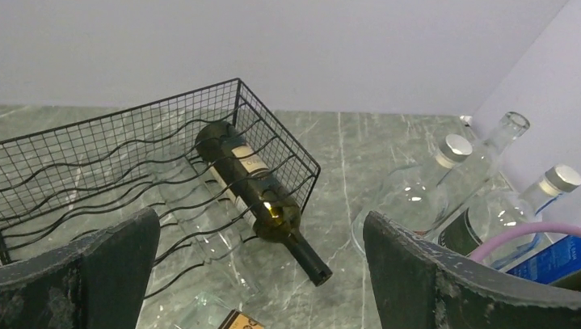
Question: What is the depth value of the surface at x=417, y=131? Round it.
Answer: The distance from the camera to the surface at x=417, y=131 is 0.80 m.

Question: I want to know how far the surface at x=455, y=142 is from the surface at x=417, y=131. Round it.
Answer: The surface at x=417, y=131 lies at a distance from the surface at x=455, y=142 of about 0.41 m.

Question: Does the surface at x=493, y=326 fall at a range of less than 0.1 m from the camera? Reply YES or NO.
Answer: YES

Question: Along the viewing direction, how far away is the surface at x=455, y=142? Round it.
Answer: From the lens, the surface at x=455, y=142 is about 0.41 m away.

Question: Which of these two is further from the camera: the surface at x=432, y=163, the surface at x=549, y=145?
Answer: Of the surface at x=432, y=163 and the surface at x=549, y=145, the camera is farther from the surface at x=549, y=145.

